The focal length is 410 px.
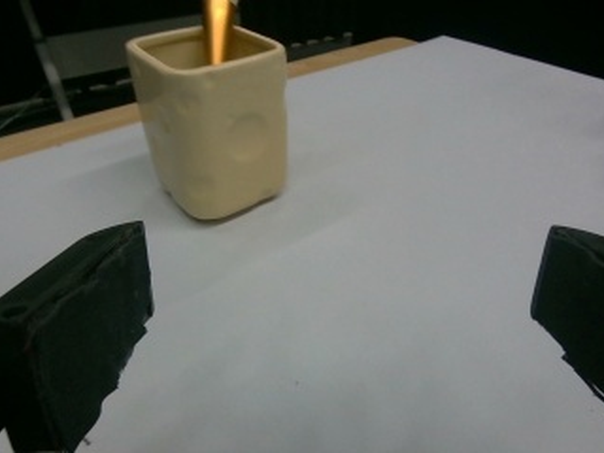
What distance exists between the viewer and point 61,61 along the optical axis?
1500mm

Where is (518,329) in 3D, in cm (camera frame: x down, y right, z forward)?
(5.9, 12.4, 23.2)

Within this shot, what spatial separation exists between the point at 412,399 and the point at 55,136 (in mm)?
438

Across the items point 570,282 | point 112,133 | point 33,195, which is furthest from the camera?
point 112,133

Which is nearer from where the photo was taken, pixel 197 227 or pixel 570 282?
pixel 570 282

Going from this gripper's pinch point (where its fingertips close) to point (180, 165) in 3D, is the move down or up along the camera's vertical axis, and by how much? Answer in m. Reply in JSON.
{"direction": "up", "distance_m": 0.047}

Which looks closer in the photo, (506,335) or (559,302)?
(559,302)

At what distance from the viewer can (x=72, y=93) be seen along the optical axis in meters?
1.954

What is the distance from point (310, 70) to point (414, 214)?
1.172ft

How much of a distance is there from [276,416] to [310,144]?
26.0 cm

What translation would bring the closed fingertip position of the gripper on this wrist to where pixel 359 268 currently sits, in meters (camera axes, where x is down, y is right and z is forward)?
(0.020, 0.027, 0.153)

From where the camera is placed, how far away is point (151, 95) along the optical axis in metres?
0.253

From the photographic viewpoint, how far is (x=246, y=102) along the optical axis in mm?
251

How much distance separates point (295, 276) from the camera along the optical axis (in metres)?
0.261

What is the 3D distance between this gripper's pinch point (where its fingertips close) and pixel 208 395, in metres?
0.128

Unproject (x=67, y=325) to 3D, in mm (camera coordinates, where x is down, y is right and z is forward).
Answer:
(15, -36, 63)

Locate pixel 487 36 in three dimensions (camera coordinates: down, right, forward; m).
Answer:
(-0.541, 0.530, 1.158)

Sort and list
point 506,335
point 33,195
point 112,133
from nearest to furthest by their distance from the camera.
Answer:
point 506,335 < point 33,195 < point 112,133

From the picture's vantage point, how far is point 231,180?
27.7 centimetres

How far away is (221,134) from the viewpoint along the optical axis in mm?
252

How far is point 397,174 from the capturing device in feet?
1.157

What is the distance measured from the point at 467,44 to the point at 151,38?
533 millimetres

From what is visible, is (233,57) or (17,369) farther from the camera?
(233,57)

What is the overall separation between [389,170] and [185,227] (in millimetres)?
179

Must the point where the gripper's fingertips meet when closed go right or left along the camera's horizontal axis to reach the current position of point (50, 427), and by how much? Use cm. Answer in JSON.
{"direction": "left", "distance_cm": 4.7}

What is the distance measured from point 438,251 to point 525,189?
120 millimetres

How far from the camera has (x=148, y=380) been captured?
0.674ft
